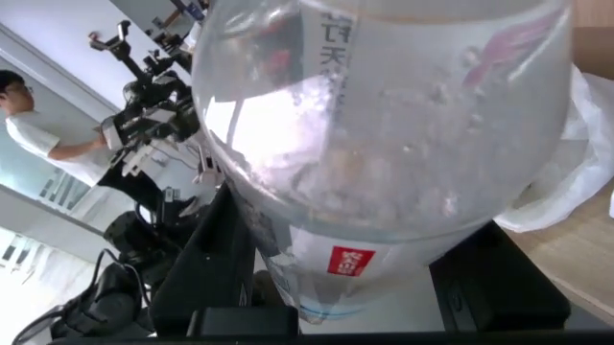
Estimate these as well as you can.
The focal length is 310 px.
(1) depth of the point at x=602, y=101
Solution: 19.1 in
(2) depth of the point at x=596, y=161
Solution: 17.8 in
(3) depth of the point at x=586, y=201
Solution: 17.7 in
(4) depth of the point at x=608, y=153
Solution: 17.2 in
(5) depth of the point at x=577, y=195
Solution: 17.2 in
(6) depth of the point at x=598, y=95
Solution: 19.4 in
